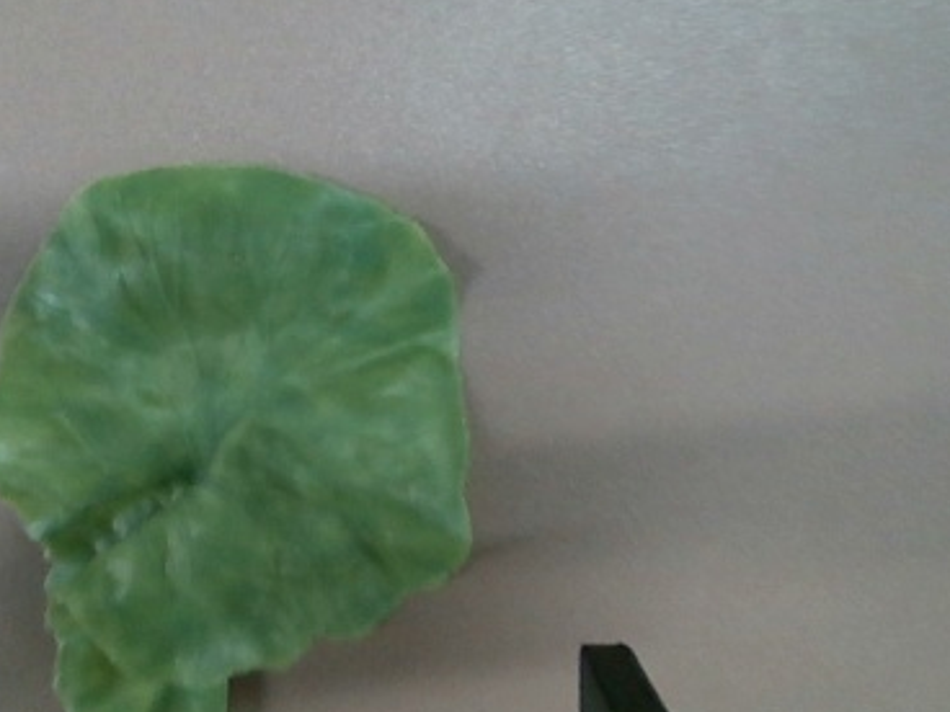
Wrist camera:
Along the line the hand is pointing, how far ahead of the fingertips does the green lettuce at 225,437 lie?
About 5.9 centimeters.
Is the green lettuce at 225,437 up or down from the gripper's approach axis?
For pointing at the green lettuce at 225,437, the required vertical shift in the gripper's own frame is up.
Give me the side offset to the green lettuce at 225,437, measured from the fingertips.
1.7 centimeters to the left to line up with the green lettuce at 225,437.
